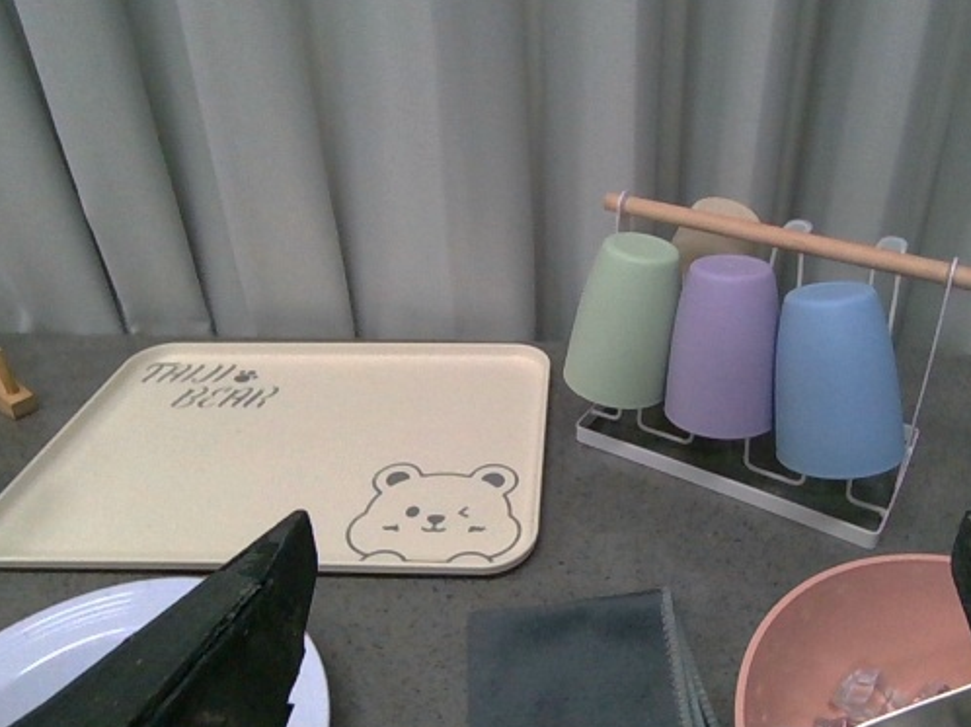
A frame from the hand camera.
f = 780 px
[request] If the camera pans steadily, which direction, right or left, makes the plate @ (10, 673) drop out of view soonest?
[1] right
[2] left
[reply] [1]
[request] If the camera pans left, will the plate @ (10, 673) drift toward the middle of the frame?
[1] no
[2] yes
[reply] [2]
